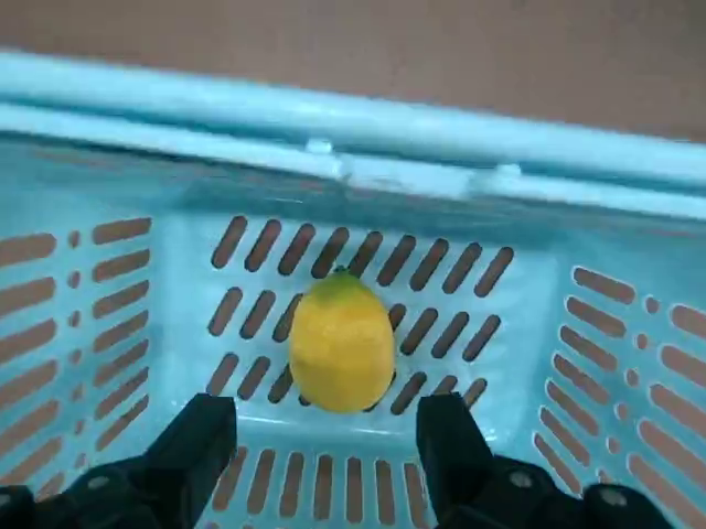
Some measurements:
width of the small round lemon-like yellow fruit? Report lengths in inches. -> 2.4 inches
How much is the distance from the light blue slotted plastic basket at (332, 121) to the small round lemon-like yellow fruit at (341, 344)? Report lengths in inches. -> 6.3 inches
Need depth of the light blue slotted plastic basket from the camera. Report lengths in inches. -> 3.7 inches
